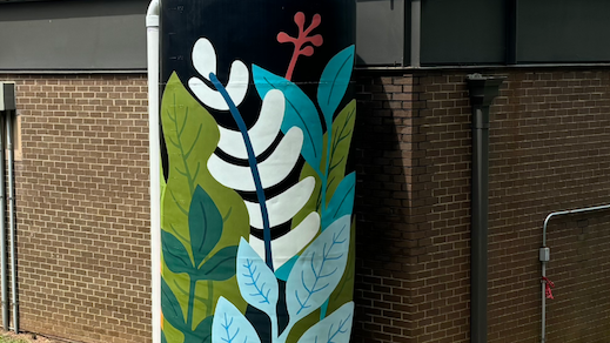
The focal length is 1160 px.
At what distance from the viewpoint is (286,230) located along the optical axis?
9.52m

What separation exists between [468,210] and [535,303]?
1599mm

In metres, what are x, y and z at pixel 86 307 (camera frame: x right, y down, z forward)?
(-2.49, 1.55, 13.16)

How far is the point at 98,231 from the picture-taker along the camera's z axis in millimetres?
12924

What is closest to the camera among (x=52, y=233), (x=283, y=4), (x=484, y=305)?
(x=283, y=4)

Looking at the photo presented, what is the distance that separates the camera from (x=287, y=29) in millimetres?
9381

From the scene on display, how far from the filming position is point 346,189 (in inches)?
391

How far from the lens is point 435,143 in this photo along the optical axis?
1066cm

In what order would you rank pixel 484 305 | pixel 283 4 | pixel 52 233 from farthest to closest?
pixel 52 233 > pixel 484 305 > pixel 283 4

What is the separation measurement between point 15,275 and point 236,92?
5.70m

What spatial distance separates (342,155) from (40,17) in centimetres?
511

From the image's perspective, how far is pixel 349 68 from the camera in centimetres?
986

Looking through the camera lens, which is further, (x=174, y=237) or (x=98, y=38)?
(x=98, y=38)

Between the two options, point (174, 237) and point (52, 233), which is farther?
point (52, 233)

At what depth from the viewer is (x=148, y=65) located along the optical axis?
449 inches

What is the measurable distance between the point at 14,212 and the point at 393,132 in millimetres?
5481

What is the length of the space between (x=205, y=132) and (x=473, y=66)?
9.67 ft

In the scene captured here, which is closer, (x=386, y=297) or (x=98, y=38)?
(x=386, y=297)

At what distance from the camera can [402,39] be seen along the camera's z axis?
34.2ft

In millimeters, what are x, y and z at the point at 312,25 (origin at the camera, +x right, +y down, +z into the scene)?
(56, -1193, 9484)

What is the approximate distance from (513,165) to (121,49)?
169 inches

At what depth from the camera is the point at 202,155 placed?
9.52 m

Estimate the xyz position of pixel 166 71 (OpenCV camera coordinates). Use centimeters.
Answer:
(-117, -85, 977)
